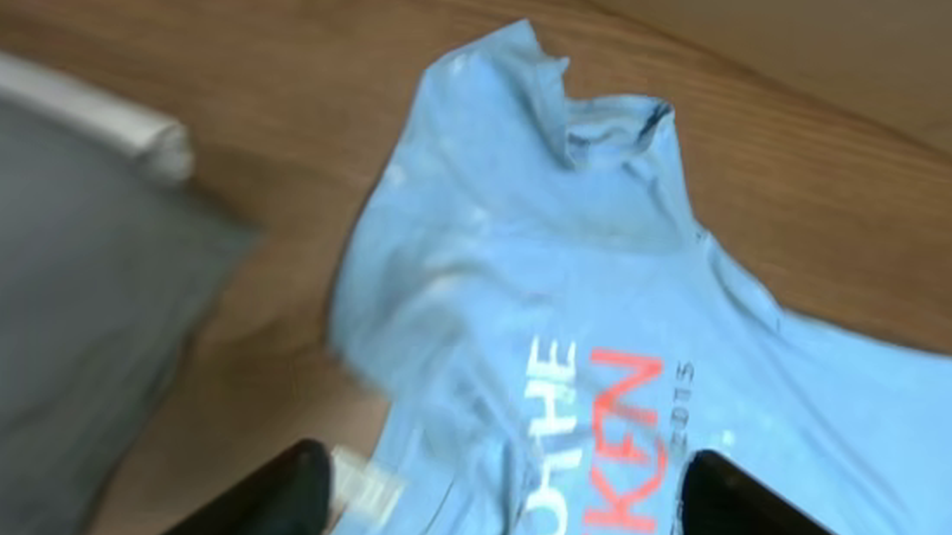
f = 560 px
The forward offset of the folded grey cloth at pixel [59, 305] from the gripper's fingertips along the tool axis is 6 inches.
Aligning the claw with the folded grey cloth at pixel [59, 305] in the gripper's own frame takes 8 inches left and 2 inches down.
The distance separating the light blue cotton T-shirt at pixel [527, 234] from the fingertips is 11 inches.
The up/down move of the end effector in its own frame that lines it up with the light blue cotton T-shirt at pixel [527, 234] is 3 inches down.
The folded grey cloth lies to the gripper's left.
